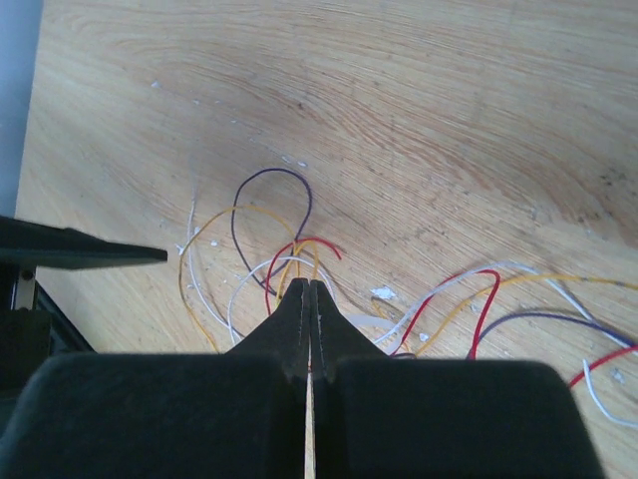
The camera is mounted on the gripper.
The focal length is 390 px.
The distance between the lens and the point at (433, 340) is 23 cm.
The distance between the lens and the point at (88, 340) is 47 cm.
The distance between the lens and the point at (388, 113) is 24 cm.
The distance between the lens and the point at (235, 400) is 3 cm.
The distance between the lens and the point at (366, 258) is 25 cm.
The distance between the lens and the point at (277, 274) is 29 cm.
